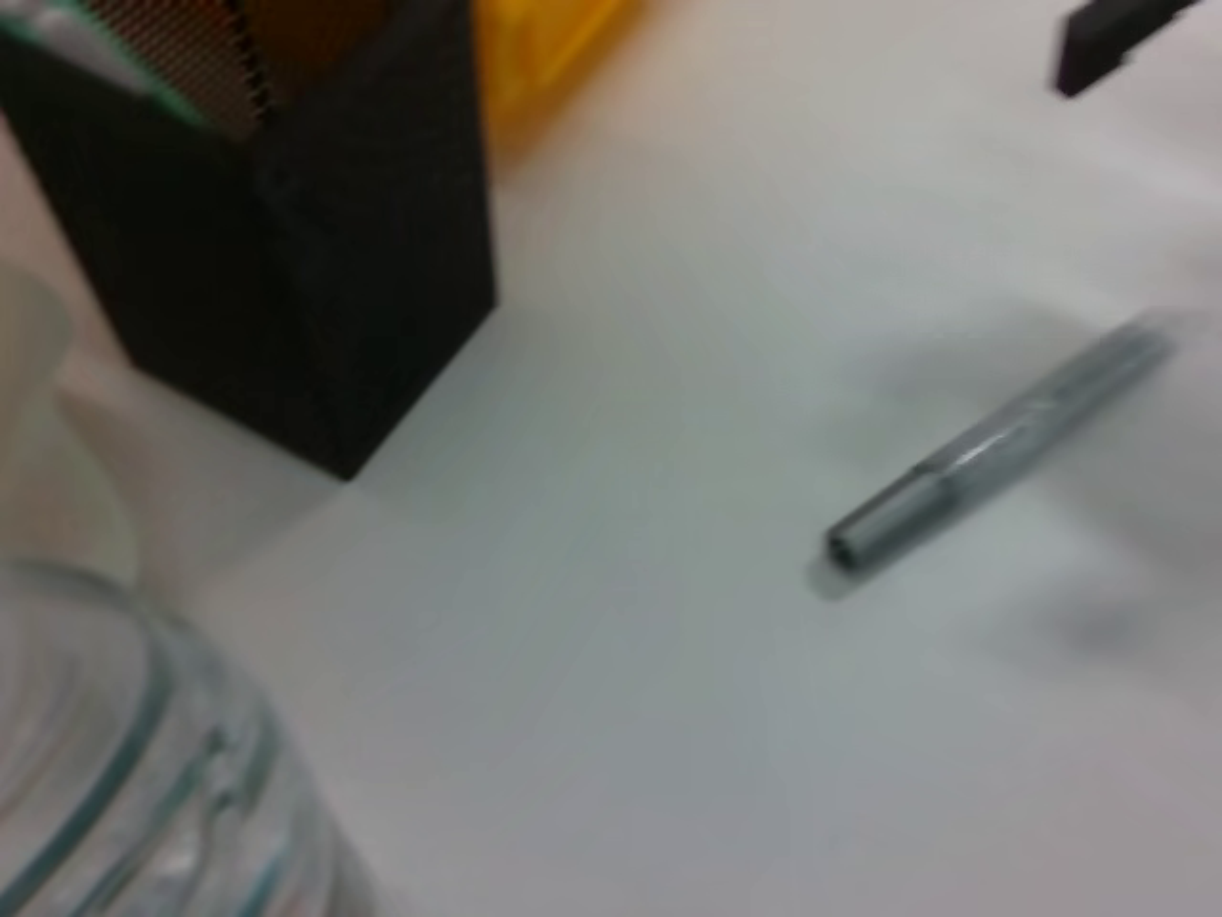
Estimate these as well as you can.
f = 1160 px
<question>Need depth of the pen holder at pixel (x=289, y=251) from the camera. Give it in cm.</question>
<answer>22.1</answer>
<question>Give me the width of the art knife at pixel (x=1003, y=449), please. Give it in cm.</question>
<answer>1.7</answer>
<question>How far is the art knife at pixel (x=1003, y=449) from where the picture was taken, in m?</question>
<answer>0.285</answer>
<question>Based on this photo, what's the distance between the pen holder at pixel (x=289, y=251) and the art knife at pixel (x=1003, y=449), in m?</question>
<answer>0.174</answer>
